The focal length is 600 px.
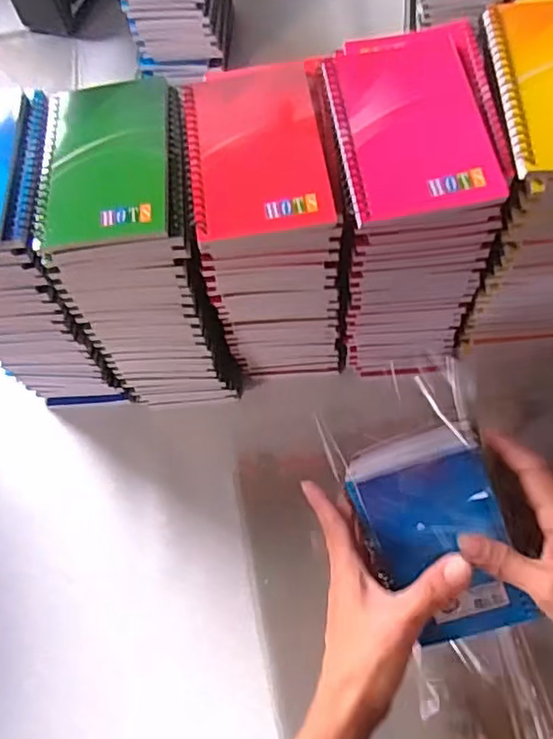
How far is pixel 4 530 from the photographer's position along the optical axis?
1.703 feet

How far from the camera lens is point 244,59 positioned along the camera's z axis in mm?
752

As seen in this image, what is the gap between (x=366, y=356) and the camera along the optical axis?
521 mm

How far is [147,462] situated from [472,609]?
0.295 m

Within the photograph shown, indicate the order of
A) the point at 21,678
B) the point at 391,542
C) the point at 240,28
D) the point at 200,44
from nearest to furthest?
the point at 391,542
the point at 21,678
the point at 200,44
the point at 240,28

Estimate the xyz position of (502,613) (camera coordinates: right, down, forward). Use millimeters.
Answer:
(152, 165, 395)

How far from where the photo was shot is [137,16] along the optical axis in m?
0.661

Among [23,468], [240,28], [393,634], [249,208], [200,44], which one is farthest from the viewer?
[240,28]

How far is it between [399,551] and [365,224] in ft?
0.733

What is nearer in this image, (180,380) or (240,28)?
(180,380)

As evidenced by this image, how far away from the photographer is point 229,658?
458 millimetres

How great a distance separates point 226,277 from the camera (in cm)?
40.9

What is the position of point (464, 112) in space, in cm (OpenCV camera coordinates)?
(10.9, -14.8, 36.2)

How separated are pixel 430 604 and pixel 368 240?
0.715ft

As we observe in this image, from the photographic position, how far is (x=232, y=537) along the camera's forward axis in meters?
0.494

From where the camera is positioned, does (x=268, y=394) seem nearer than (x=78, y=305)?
No

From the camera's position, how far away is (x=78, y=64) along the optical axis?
76.5cm

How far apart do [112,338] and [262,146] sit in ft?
0.598

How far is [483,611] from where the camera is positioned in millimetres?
395

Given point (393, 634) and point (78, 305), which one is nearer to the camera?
point (393, 634)

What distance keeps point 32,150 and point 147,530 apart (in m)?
0.301

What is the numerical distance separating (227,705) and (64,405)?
0.304m

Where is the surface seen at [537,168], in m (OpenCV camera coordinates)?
(0.135, -0.103, 0.321)
